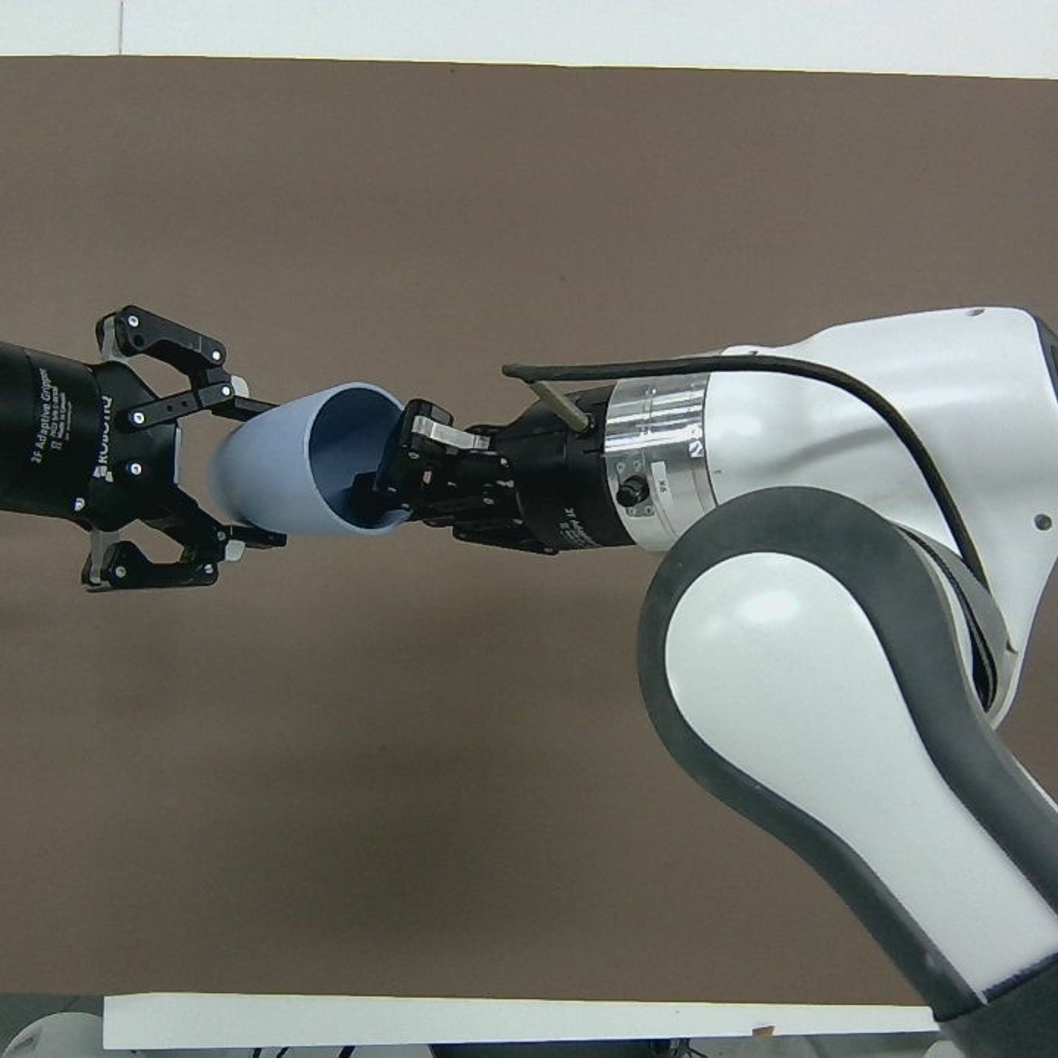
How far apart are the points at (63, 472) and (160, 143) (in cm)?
55.2
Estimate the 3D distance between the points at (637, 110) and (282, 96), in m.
0.312
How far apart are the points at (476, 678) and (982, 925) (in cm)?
60.2
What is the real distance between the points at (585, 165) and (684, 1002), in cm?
71.5
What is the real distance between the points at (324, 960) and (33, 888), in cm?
24.3
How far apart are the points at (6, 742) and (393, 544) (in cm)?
35.7
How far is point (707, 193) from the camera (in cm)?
88.1
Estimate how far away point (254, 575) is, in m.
0.848
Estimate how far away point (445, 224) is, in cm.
87.7
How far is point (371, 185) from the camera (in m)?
0.880
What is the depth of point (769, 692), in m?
0.286
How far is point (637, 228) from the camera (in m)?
0.877
